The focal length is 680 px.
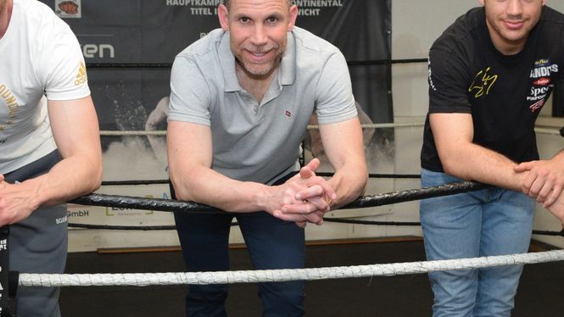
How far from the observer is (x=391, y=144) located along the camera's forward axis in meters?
5.57

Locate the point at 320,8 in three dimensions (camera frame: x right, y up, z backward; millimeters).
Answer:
(297, 1170, -5330)

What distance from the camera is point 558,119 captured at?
17.0ft

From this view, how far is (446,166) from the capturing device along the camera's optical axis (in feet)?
6.63

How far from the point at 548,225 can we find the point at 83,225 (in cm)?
345

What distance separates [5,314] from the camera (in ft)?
4.41

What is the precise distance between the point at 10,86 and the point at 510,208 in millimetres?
1503

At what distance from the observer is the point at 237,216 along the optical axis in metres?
1.87

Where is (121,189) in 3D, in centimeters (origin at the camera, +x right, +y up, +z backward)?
(-124, -24, -522)

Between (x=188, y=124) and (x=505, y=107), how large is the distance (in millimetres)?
980

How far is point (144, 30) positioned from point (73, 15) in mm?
529

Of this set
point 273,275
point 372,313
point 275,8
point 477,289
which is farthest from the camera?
point 372,313

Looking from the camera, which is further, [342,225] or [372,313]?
[342,225]

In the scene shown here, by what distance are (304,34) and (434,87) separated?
424 millimetres

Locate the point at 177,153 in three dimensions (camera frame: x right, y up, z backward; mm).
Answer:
(-283, 13, -1838)

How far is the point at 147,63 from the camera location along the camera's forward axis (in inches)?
193

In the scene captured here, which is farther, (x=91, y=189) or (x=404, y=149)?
(x=404, y=149)

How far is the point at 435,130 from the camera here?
2087mm

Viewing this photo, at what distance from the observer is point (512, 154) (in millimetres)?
2236

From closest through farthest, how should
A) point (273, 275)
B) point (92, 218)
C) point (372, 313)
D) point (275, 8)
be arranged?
point (273, 275)
point (275, 8)
point (372, 313)
point (92, 218)

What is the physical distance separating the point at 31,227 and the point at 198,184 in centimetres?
48

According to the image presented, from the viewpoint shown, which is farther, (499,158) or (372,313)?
(372,313)

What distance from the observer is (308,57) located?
6.48 feet
